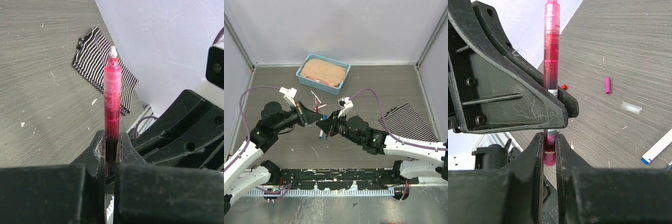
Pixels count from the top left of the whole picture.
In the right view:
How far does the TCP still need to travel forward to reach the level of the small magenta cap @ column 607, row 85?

245 mm

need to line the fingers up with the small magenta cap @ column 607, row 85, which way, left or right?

right

